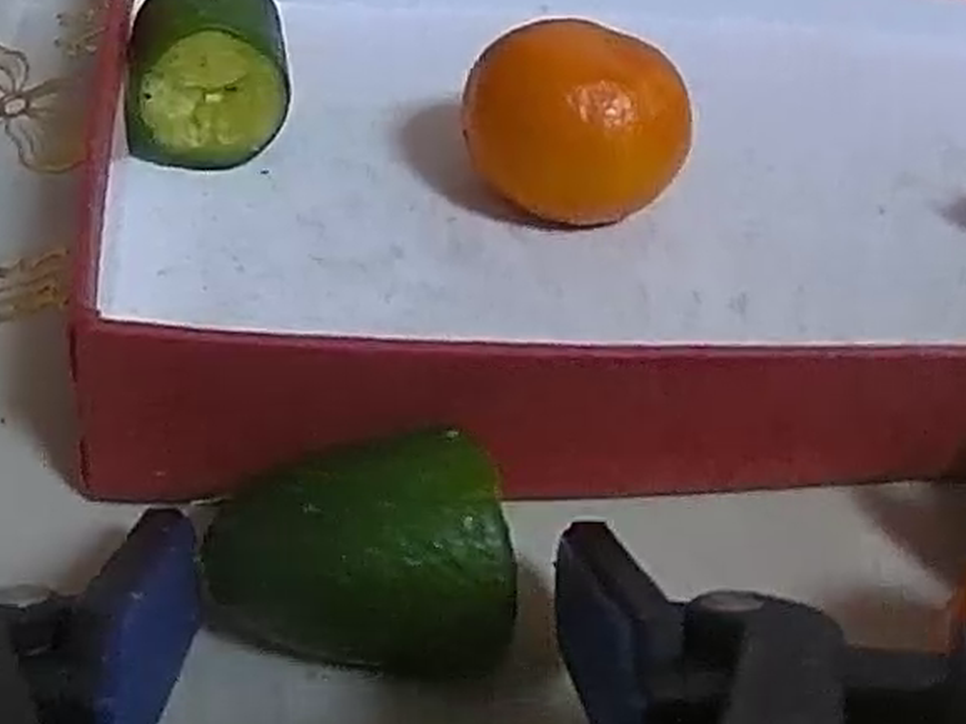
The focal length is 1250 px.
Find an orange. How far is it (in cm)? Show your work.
Location: (573, 109)
Edge pixels: (464, 122), (691, 122)
Span in the image = 691 − 464 = 227 px
Physical span ≈ 4.4 cm
Depth = focal length × physical span ÷ span in the image = 1250 × 4.4 ÷ 227 = 24.2 cm
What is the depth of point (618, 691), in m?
0.109
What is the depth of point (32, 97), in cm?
27.5
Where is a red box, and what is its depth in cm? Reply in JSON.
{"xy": [184, 402], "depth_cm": 16.6}
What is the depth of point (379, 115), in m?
0.278
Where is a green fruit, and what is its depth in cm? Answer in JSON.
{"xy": [359, 554], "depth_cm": 14.2}
